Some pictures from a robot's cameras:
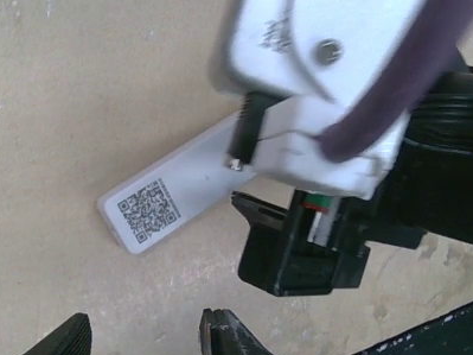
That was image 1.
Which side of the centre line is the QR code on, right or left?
Left
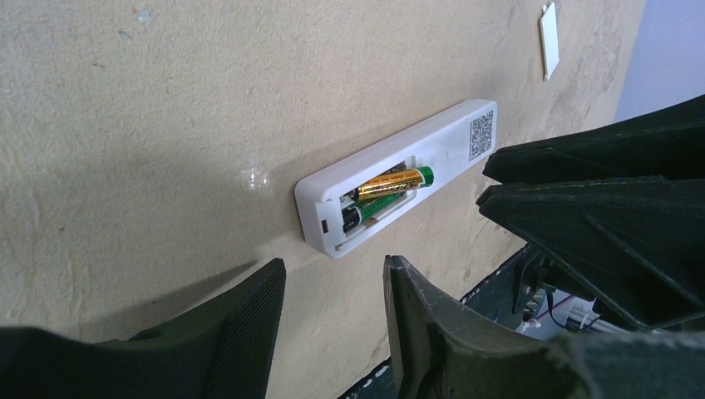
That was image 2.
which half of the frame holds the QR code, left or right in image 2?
Right
